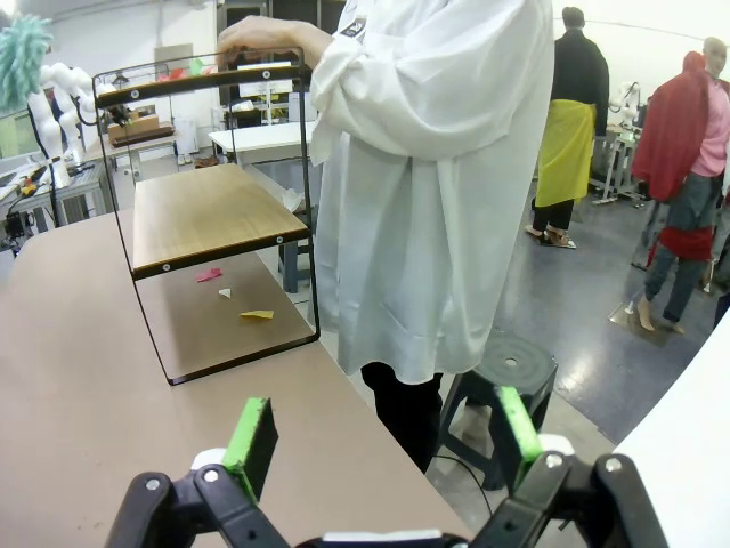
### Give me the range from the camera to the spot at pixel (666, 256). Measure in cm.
Maybe 172.3 cm.

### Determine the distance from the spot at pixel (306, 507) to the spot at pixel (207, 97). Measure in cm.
About 650.2 cm.

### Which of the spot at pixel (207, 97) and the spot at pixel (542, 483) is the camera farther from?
The more distant is the spot at pixel (207, 97).

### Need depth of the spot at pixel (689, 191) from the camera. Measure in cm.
I'd say 150.4 cm.

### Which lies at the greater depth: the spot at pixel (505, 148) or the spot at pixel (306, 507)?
I think the spot at pixel (505, 148).

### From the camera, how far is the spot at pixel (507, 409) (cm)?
It's about 11.8 cm away.

